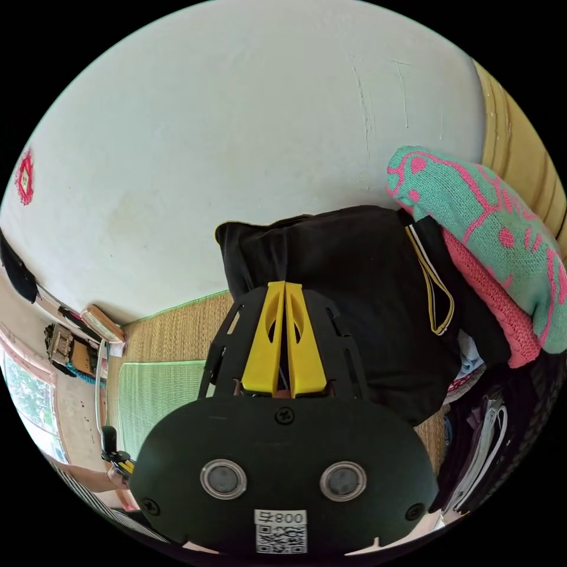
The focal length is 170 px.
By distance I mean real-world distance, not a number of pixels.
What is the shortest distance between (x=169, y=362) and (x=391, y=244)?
3.807 feet

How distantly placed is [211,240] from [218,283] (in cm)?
31.2

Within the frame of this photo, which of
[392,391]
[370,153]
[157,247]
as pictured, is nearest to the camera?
[392,391]

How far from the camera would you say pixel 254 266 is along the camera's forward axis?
10.42 inches

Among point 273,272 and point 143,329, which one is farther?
point 143,329

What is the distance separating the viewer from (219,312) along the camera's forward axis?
0.85 m

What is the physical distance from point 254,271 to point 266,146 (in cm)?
35.2

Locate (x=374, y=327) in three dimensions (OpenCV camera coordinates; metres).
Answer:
(0.147, 0.064, 0.236)

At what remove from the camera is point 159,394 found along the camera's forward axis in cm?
71.7

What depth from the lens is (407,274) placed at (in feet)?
0.82

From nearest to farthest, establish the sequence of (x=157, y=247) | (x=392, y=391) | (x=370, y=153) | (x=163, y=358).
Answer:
(x=392, y=391) → (x=370, y=153) → (x=157, y=247) → (x=163, y=358)

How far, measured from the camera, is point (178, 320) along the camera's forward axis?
926 mm

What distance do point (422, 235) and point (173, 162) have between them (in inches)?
25.58

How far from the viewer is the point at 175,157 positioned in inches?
12.19

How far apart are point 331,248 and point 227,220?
0.41 m

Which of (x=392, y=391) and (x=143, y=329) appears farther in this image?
(x=143, y=329)

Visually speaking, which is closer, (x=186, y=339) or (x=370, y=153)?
(x=370, y=153)

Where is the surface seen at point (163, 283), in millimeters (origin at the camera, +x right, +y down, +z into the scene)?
(-644, -22, 763)

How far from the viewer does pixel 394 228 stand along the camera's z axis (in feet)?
0.91

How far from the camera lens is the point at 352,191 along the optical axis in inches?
18.83

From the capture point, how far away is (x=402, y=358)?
219 mm

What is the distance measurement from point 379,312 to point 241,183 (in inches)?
18.86

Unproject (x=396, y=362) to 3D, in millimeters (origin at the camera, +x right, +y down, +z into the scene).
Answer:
(189, 125, 219)
